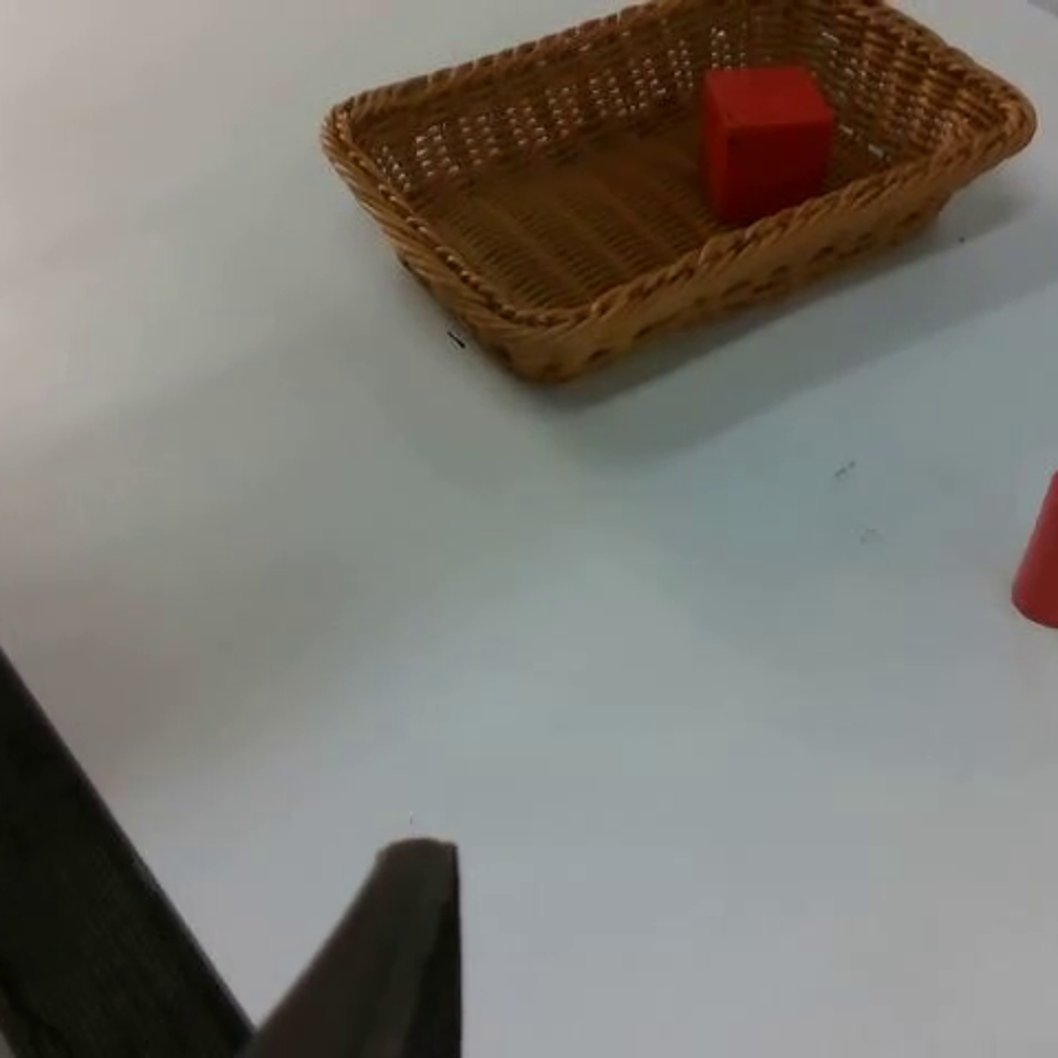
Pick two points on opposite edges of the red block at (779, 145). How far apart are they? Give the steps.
Real span ≈ 5.8 cm
Edges: (703, 149), (831, 143)
Apparent span = √((831 - 703)² + (149 - 143)²) = 128 px
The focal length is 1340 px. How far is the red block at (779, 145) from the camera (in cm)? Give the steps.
Depth = focal length · real span / apparent span = 1340 · 5.8 / 128 = 60.7 cm
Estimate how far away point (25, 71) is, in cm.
78.4
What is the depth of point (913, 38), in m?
0.67
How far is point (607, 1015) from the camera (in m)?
0.40
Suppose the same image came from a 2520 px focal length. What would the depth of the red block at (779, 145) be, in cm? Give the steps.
Depth = focal length · real span / apparent span = 2520 · 5.8 / 128 = 114.2 cm
